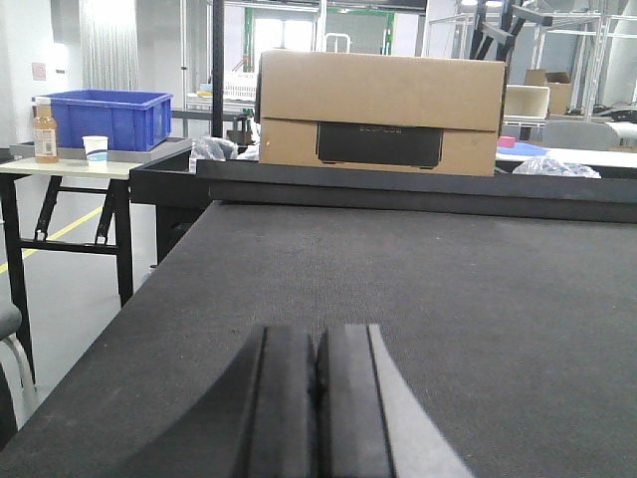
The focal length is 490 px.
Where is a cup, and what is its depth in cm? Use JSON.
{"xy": [96, 148], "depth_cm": 138.4}
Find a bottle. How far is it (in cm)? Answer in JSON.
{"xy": [45, 130], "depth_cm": 141.5}
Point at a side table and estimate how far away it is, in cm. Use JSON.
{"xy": [60, 167], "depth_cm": 138.4}
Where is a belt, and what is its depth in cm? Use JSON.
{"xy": [448, 280], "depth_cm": 62.1}
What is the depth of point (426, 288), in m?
0.593
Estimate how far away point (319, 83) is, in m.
0.933
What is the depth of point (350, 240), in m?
0.760
